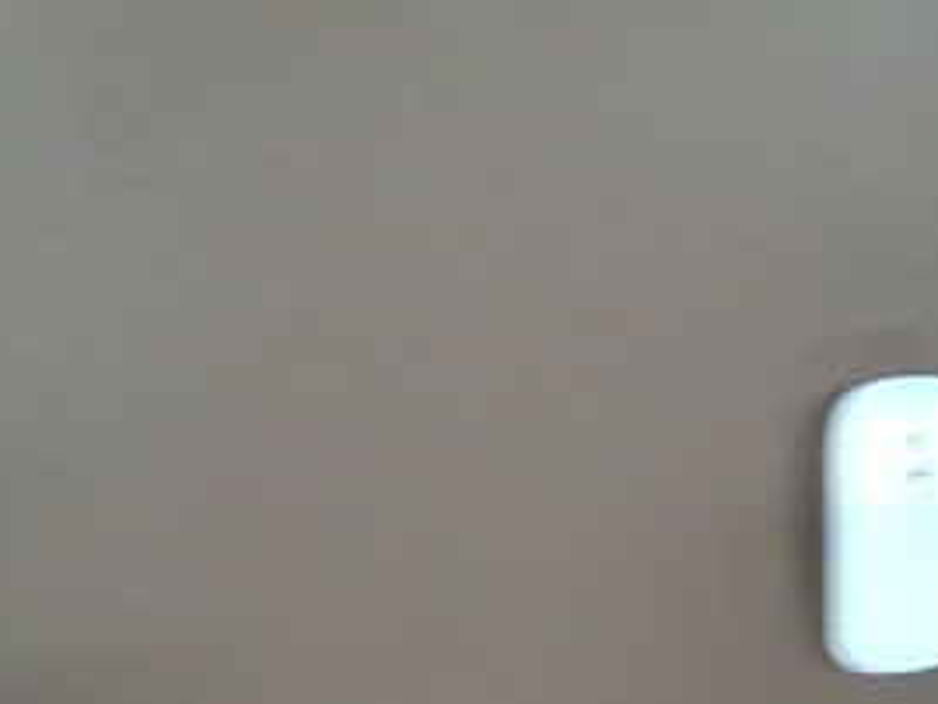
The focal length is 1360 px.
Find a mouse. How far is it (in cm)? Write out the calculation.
Position in the image: (911, 450)
Edge pixels: (913, 376), (913, 670)
Apparent size = 670 - 376 = 294 px
Real size ≈ 10.9 cm
Depth = focal length × real size / apparent size = 1360 × 10.9 / 294 = 50.4 cm
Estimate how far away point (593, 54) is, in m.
0.465
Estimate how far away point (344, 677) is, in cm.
51.5
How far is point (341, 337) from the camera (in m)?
0.485
